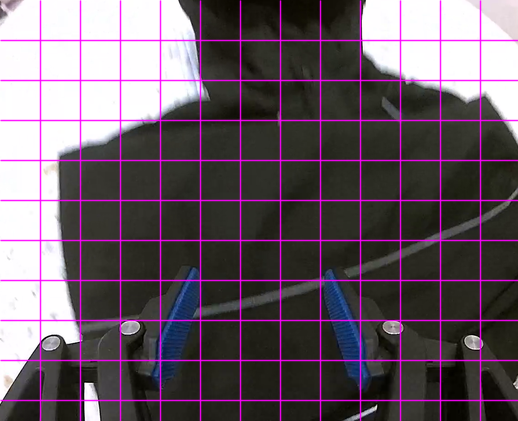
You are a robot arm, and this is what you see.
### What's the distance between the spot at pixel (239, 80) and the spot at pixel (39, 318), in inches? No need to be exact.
12 inches

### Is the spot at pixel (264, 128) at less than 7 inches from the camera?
No

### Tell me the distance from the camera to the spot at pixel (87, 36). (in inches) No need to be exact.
15 inches

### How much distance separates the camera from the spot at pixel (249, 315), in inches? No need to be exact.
7 inches

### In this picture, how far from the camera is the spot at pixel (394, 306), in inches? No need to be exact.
7 inches

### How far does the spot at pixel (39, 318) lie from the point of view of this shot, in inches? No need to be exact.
7 inches

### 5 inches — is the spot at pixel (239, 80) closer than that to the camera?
No

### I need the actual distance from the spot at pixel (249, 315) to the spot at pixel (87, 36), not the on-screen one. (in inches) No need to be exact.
21 inches

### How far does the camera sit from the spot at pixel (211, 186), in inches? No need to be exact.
9 inches

